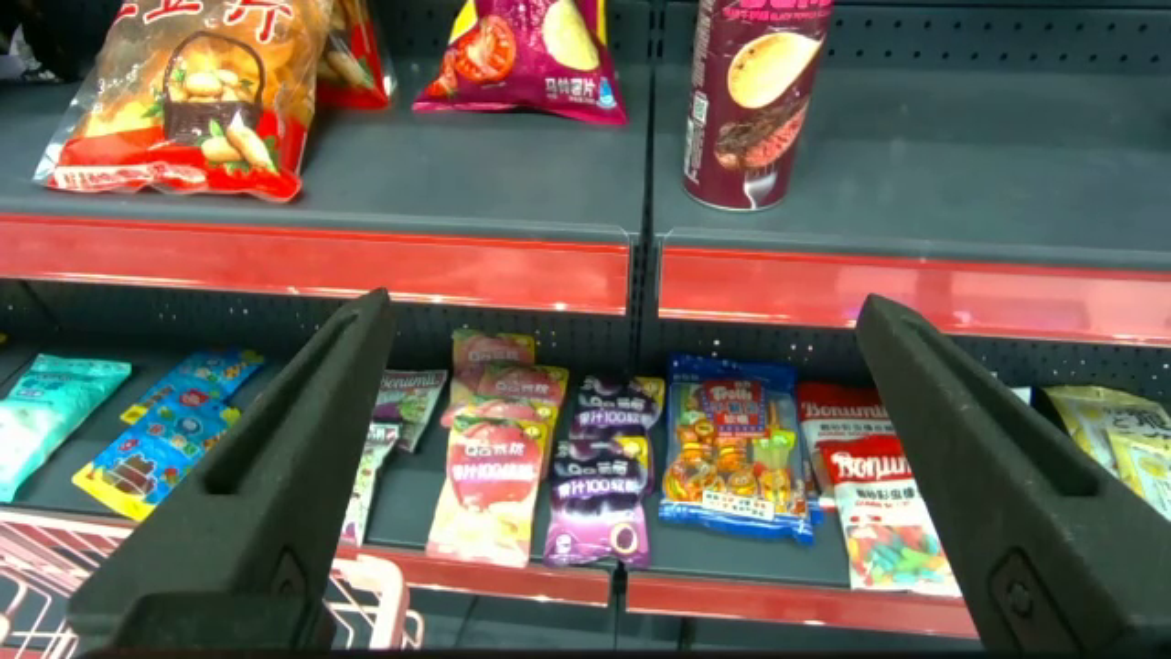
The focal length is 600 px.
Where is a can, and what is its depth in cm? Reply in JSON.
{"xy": [758, 35], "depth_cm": 29.4}
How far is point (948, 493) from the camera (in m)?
0.097
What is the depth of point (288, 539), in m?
0.081
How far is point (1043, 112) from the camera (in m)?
0.467
